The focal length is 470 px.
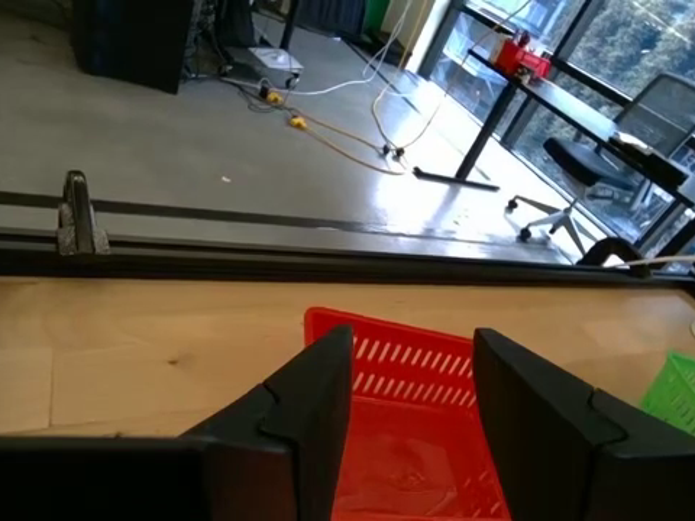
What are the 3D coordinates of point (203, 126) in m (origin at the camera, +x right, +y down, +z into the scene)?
(-0.727, -0.677, 2.404)

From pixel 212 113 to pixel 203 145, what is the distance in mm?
393

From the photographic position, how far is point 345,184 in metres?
2.506

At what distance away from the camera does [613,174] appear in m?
2.510

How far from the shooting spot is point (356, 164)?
2.763 metres

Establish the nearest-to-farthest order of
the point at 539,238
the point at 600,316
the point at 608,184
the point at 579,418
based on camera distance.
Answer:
the point at 579,418 → the point at 600,316 → the point at 608,184 → the point at 539,238

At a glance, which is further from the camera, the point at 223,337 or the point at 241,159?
the point at 241,159

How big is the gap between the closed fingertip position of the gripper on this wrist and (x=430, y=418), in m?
0.213

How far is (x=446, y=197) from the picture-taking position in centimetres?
290.7

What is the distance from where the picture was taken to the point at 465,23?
4.539m

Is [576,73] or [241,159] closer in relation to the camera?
[241,159]

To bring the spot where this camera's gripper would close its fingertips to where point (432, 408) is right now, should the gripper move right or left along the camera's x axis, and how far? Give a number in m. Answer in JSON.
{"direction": "right", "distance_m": 0.041}

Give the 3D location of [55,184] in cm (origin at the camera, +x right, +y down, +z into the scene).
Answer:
(-101.7, -26.5, 167.0)

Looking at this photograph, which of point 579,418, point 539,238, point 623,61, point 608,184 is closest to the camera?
point 579,418

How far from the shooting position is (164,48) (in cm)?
243.2

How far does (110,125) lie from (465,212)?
193.6 centimetres

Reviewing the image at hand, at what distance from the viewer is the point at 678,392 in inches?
14.23

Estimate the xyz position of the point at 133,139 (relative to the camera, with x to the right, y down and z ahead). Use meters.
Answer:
(-0.931, -0.528, 2.083)

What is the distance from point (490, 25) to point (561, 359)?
4627mm

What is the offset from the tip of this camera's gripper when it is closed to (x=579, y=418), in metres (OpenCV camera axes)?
(0.017, 0.002, -0.047)

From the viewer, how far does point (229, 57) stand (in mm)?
3015

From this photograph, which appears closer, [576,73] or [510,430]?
[510,430]

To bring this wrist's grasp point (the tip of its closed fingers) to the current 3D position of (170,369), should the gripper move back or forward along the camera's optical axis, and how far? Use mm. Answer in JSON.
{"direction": "forward", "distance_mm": 155}

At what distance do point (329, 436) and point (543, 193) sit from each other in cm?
382.7

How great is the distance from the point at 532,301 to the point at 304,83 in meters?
3.392

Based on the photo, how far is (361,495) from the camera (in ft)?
0.799

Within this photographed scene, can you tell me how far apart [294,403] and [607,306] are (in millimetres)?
569
